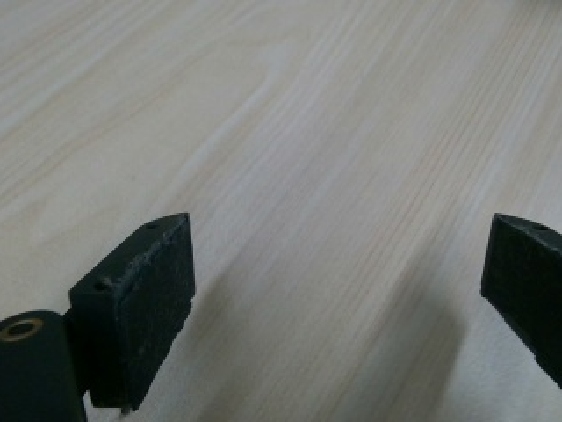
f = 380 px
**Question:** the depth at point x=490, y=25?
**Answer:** 16.0 centimetres or so.

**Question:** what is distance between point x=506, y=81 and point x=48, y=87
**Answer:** Best guess: 17.9 centimetres.

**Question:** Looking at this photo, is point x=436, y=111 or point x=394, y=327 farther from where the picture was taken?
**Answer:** Point x=436, y=111, by depth.

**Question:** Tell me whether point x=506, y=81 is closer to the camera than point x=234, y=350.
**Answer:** No

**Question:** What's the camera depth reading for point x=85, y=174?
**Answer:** It's about 13.3 centimetres away.

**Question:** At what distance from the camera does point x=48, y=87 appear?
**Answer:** Point x=48, y=87 sits about 15.1 centimetres away.

